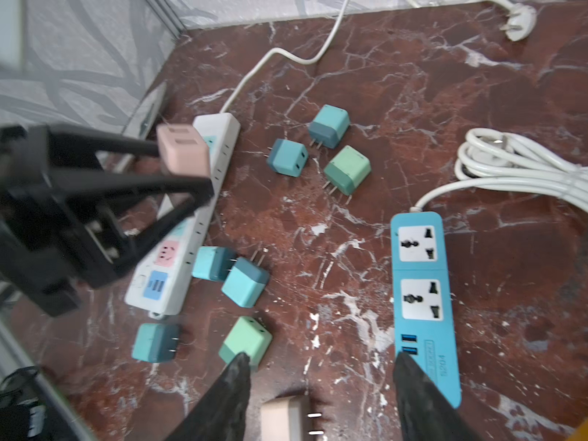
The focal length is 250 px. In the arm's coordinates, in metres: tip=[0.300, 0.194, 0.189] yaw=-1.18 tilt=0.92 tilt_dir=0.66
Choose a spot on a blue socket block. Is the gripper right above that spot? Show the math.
Blue socket block: pixel (246, 282)
Spot straight below the gripper: (380, 349)
Error right in the picture ~ -0.149 m
Error up in the picture ~ 0.067 m
Picture right, in the arm's axes = (cos(yaw), sin(yaw)) = (cos(-1.18), sin(-1.18)) = (0.381, -0.925)
Picture up, in the arm's axes = (-sin(yaw), cos(yaw)) = (0.925, 0.381)
Move = error right * picture right + error up * picture up = -0.149 * (0.381, -0.925) + 0.067 * (0.925, 0.381) = (0.005, 0.163) m
Goal = tip + move = (0.300, 0.194) + (0.005, 0.163) = (0.305, 0.357) m
Length of the move = sqrt(0.005**2 + 0.163**2) = 0.163 m
Lined up (within 0.02 m)? 0.163 >= 0.02, so no
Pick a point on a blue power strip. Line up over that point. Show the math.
Blue power strip: pixel (425, 334)
Spot straight below the gripper: (380, 349)
Error right in the picture ~ 0.043 m
Error up in the picture ~ 0.013 m
Picture right, in the arm's axes = (cos(yaw), sin(yaw)) = (cos(-1.18), sin(-1.18)) = (0.381, -0.925)
Picture up, in the arm's axes = (-sin(yaw), cos(yaw)) = (0.925, 0.381)
Move = error right * picture right + error up * picture up = 0.043 * (0.381, -0.925) + 0.013 * (0.925, 0.381) = (0.028, -0.035) m
Goal = tip + move = (0.300, 0.194) + (0.028, -0.035) = (0.328, 0.159) m
Length of the move = sqrt(0.028**2 + (-0.035)**2) = 0.045 m
Lined up before moving (within 0.02 m)? 0.045 >= 0.02, so no
